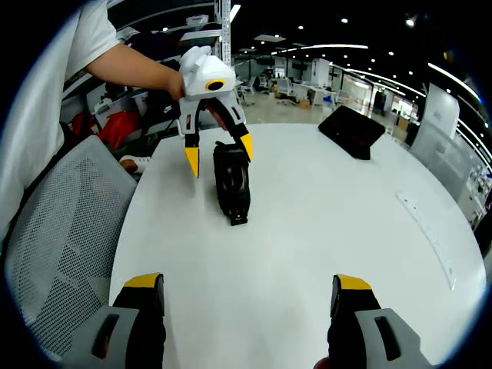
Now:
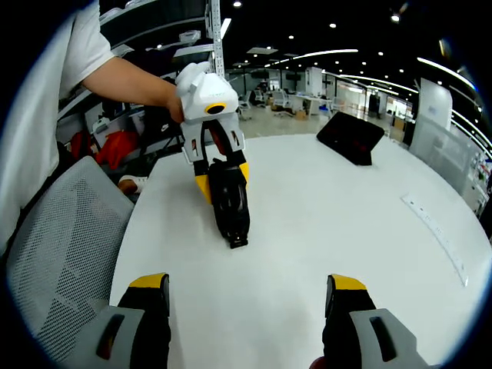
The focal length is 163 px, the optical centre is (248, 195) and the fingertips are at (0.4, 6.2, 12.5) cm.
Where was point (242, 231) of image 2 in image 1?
[243, 209]
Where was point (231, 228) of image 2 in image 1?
[233, 206]
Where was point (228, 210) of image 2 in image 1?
[231, 189]
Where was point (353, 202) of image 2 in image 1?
[349, 194]
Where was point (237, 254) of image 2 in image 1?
[237, 233]
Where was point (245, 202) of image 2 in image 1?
[247, 182]
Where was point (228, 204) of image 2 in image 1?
[231, 184]
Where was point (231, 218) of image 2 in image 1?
[232, 197]
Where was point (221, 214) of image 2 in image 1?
[224, 193]
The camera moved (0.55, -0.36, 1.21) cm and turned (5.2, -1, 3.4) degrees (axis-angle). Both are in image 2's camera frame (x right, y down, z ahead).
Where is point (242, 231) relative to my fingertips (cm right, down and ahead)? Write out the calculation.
Same point in image 1: (243, 209)
Lens distortion: small
Without the rotation = (243, 209) rotated by (-5.2, 1, -3.4) degrees = (247, 224)
Disparity in y = 224 − 231 = -7 px, too small to triangulate
Depth ≈ 20.5 cm
Right of the camera = (x − centre x) × depth ÷ focal length = (242 − 248) × 20.5 ÷ 163 = -0.8 cm
Down from the camera = (y − centre y) × depth ÷ focal length = (231 − 195) × 20.5 ÷ 163 = 4.5 cm
Offset = (right, down, depth) − fingertips = (-0.8, 4.5, 20.5) − (0.4, 6.2, 12.5) = (-1.2, -1.7, 8.0) cm
Between the fingers? no
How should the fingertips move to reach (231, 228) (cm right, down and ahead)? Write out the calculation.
Same point in image 1: (233, 206)
Lens distortion: small
Without the rotation = (233, 206) rotated by (-5.2, 1, -3.4) degrees = (237, 222)
Disparity in x = 237 − 231 = 6 px, too small to triangulate
Depth ≈ 20.3 cm
Right of the camera = (x − centre x) × depth ÷ focal length = (231 − 248) × 20.3 ÷ 163 = -2.1 cm
Down from the camera = (y − centre y) × depth ÷ focal length = (228 − 195) × 20.3 ÷ 163 = 4.1 cm
Offset = (right, down, depth) − fingertips = (-2.1, 4.1, 20.3) − (0.4, 6.2, 12.5) = (-2.5, -2.1, 7.8) cm
Between the fingers? no
